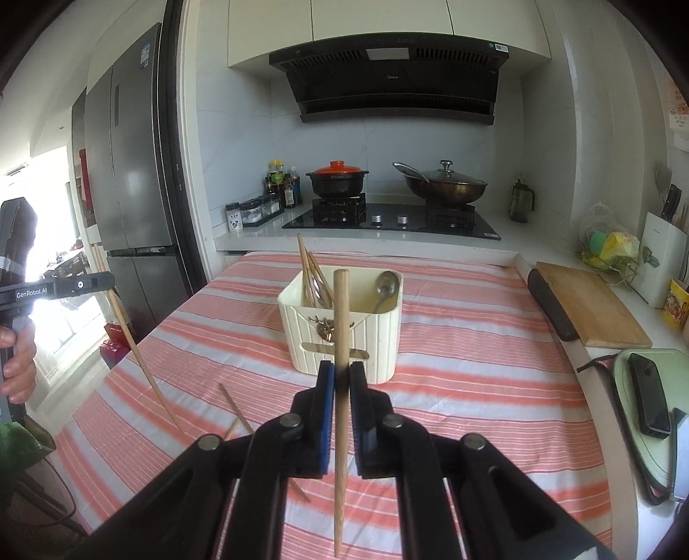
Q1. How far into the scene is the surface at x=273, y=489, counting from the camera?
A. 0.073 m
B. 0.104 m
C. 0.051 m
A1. C

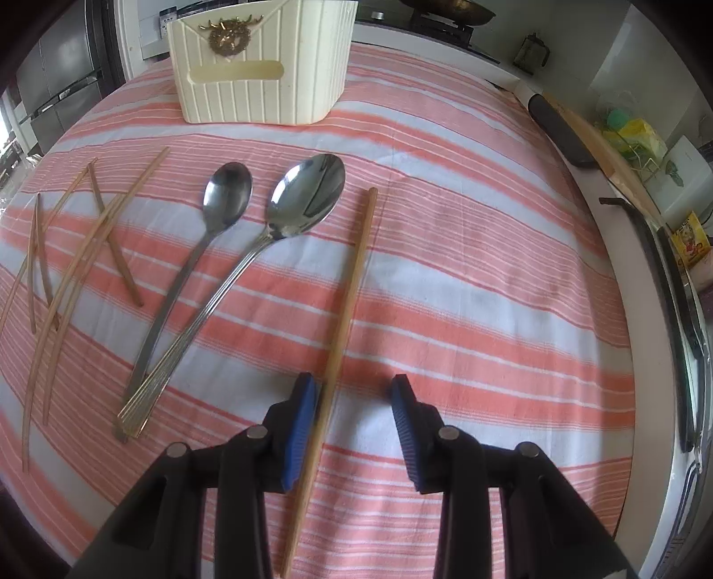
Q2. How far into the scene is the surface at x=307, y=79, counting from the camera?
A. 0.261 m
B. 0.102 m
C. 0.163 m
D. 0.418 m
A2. C

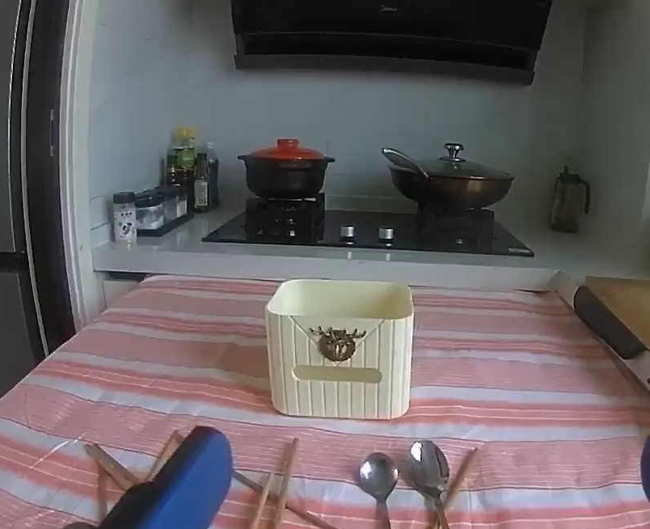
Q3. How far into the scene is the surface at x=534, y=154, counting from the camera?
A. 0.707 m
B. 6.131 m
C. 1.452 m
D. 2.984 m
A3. C

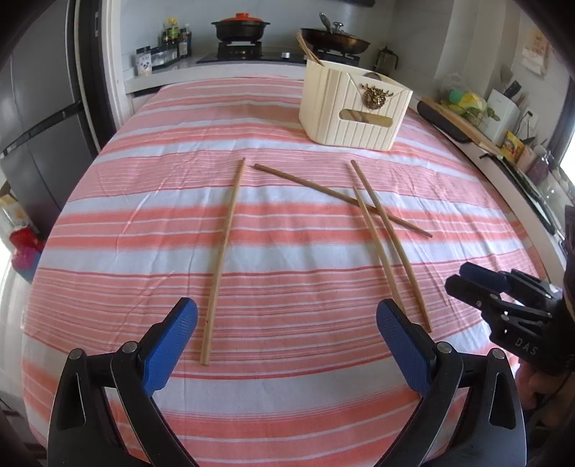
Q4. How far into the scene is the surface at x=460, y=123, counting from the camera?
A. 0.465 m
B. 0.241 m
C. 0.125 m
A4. A

